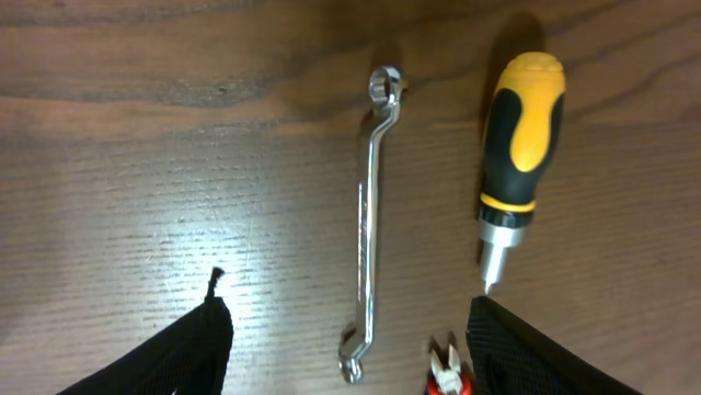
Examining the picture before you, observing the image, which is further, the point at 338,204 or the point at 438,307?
the point at 438,307

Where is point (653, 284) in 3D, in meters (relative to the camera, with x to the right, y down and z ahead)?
(0.186, 0.054, 0.214)

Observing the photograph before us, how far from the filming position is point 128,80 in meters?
0.150

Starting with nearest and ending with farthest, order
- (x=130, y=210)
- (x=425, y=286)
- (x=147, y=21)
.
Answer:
1. (x=147, y=21)
2. (x=130, y=210)
3. (x=425, y=286)

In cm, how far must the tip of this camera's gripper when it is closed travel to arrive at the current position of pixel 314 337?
11.4

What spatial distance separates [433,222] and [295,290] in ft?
0.265

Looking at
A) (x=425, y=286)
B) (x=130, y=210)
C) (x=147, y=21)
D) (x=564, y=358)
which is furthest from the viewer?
(x=425, y=286)

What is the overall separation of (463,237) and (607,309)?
11.1 centimetres

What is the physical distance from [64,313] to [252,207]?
0.111 meters

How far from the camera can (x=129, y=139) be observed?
15.7cm

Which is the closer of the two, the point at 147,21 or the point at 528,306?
the point at 147,21

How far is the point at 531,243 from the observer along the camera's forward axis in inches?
7.70

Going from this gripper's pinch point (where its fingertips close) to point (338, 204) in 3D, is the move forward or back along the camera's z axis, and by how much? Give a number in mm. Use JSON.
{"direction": "forward", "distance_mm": 82}

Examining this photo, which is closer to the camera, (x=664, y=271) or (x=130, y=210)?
(x=130, y=210)

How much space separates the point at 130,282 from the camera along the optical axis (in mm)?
177

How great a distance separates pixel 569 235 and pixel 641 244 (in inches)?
1.88

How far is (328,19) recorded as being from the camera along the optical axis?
0.151 m

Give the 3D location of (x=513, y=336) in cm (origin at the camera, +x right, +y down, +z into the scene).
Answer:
(3.4, 2.9, 7.3)

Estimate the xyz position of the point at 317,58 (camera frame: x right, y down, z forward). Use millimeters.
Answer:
(-13, -60, 155)

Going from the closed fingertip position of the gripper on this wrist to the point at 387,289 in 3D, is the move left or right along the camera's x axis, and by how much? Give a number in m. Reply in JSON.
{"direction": "right", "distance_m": 0.022}

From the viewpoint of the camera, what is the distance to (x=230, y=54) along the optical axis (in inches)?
5.96

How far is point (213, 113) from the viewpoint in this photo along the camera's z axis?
0.157 meters

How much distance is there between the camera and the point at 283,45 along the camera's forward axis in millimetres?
152

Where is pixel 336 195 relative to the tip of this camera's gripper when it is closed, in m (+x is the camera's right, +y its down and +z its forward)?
(-0.005, -0.035, 0.080)

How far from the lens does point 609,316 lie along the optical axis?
0.217 metres

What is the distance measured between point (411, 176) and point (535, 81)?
0.066 meters

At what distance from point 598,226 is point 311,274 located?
162mm
